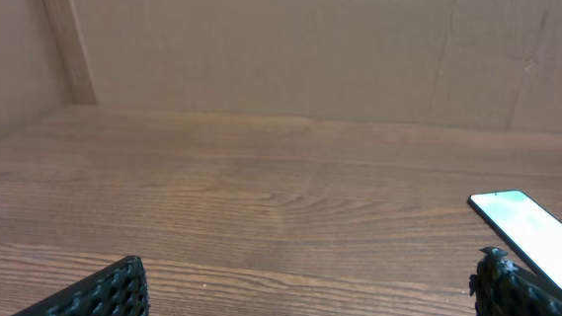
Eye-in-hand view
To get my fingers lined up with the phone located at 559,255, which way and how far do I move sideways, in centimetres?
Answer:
right 26 cm
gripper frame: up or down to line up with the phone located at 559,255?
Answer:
down
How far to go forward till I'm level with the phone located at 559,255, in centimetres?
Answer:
17 cm
